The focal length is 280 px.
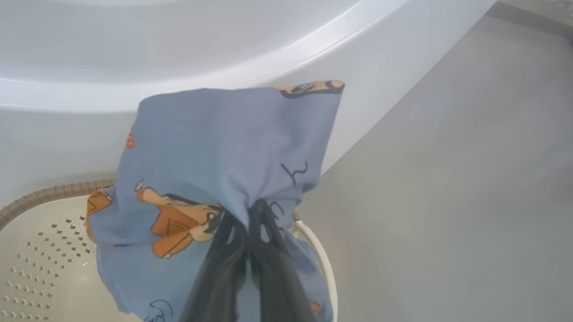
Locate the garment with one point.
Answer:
[222,145]

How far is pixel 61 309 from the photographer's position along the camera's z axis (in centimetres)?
27.6

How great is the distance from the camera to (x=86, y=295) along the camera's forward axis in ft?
0.97

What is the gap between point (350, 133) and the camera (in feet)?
1.04

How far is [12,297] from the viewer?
224 mm

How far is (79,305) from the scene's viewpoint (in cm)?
28.8

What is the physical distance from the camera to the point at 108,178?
0.24 m

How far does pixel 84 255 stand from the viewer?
30.2 cm

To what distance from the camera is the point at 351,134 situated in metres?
0.32
